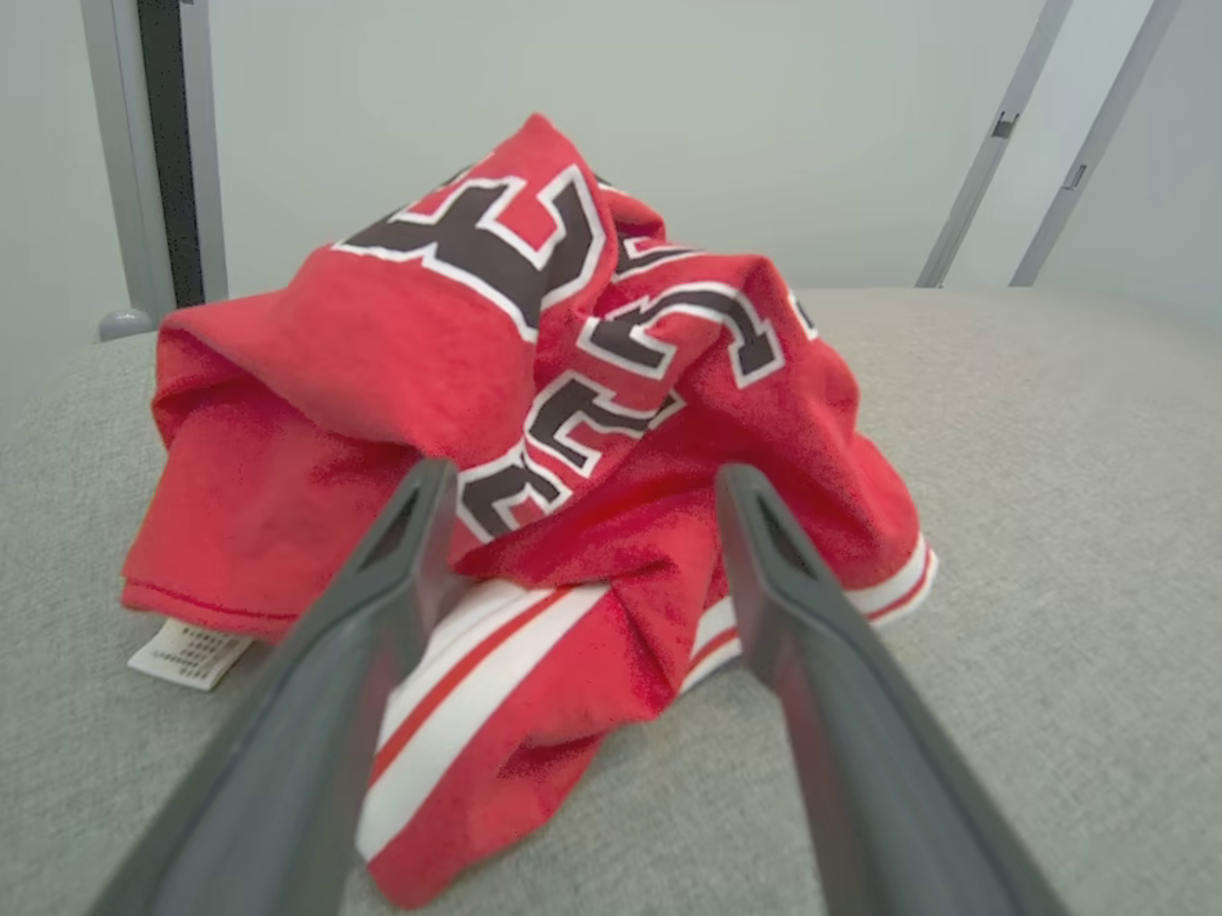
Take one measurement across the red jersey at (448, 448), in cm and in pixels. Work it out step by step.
True size ≈ 11.7 cm
Endpoints: (326, 245), (617, 727)
Size in pixels = √((617 - 326)² + (727 - 245)²) = 563 px
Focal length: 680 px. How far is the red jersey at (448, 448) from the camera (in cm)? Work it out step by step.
Depth = focal length · true size / size in pixels = 680 · 11.7 / 563 = 14.1 cm
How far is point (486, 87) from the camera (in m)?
0.593
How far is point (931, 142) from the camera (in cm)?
94.7
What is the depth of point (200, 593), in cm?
15.1
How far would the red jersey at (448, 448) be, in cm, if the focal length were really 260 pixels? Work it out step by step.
Depth = focal length · true size / size in pixels = 260 · 11.7 / 563 = 5.4 cm
